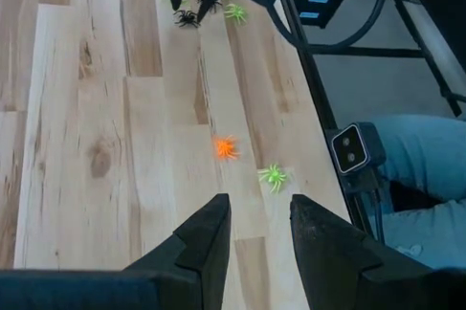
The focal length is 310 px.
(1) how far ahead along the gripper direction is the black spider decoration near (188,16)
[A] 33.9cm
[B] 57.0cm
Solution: [A] 33.9cm
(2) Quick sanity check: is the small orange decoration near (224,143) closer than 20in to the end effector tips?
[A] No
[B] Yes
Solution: [B] Yes
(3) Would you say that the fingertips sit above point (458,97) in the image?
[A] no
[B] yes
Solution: [A] no
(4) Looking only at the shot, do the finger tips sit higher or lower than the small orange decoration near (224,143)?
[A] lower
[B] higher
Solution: [A] lower
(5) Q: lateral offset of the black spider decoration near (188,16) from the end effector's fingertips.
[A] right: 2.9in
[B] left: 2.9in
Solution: [B] left: 2.9in
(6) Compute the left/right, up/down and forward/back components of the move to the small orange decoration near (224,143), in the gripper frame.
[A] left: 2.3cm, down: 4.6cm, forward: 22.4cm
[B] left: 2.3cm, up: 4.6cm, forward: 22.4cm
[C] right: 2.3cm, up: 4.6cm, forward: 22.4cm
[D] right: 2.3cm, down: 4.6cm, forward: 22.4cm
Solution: [A] left: 2.3cm, down: 4.6cm, forward: 22.4cm
